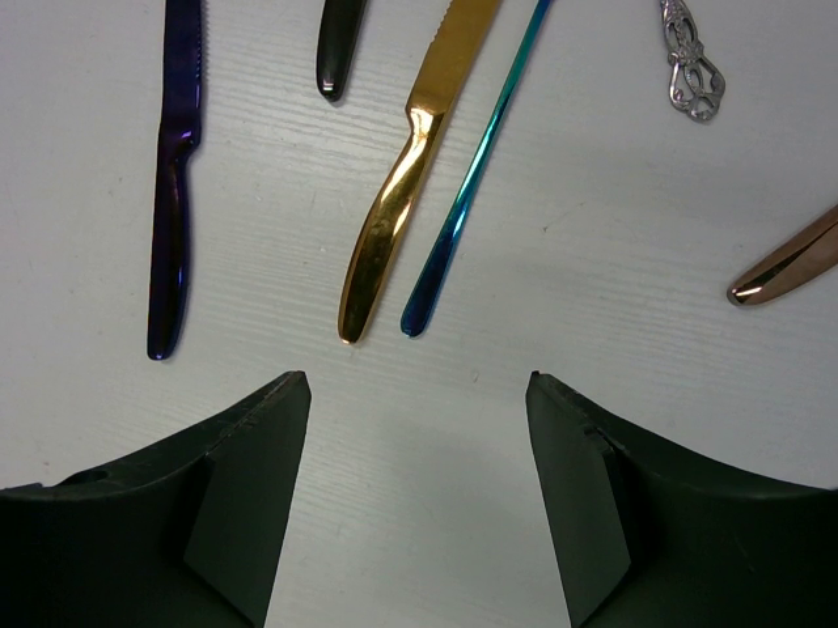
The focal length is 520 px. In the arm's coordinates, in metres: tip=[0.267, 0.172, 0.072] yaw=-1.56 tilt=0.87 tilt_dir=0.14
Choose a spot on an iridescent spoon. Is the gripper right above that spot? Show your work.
Iridescent spoon: at (417, 314)
Going straight down, the gripper lands at: (444, 361)
Offset right in the image: about -0.012 m
Offset up in the image: about 0.020 m
Image right, in the arm's axes = (cos(yaw), sin(yaw)) = (cos(-1.56), sin(-1.56)) = (0.011, -1.000)
Image up, in the arm's axes = (-sin(yaw), cos(yaw)) = (1.000, 0.011)
Move = offset right * image right + offset up * image up = -0.012 * (0.011, -1.000) + 0.020 * (1.000, 0.011) = (0.020, 0.012) m
Goal = tip + move = (0.267, 0.172) + (0.020, 0.012) = (0.287, 0.184) m
Distance to move = sqrt(0.020^2 + 0.012^2) = 0.023 m
Lined up (within 0.02 m)? 0.023 >= 0.02, so no
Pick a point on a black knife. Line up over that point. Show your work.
Black knife: at (342, 45)
Going straight down, the gripper lands at: (444, 361)
Offset right in the image: about -0.042 m
Offset up in the image: about 0.136 m
Image right, in the arm's axes = (cos(yaw), sin(yaw)) = (cos(-1.56), sin(-1.56)) = (0.011, -1.000)
Image up, in the arm's axes = (-sin(yaw), cos(yaw)) = (1.000, 0.011)
Move = offset right * image right + offset up * image up = -0.042 * (0.011, -1.000) + 0.136 * (1.000, 0.011) = (0.136, 0.043) m
Goal = tip + move = (0.267, 0.172) + (0.136, 0.043) = (0.403, 0.215) m
Distance to move = sqrt(0.136^2 + 0.043^2) = 0.143 m
Lined up already (within 0.02 m)? 0.143 >= 0.02, so no
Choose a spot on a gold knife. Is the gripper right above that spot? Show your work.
Gold knife: at (807, 255)
Going straight down, the gripper lands at: (444, 361)
Offset right in the image: about 0.138 m
Offset up in the image: about 0.041 m
Image right, in the arm's axes = (cos(yaw), sin(yaw)) = (cos(-1.56), sin(-1.56)) = (0.011, -1.000)
Image up, in the arm's axes = (-sin(yaw), cos(yaw)) = (1.000, 0.011)
Move = offset right * image right + offset up * image up = 0.138 * (0.011, -1.000) + 0.041 * (1.000, 0.011) = (0.043, -0.138) m
Goal = tip + move = (0.267, 0.172) + (0.043, -0.138) = (0.310, 0.034) m
Distance to move = sqrt(0.043^2 + (-0.138)^2) = 0.145 m
Lined up (within 0.02 m)? 0.145 >= 0.02, so no
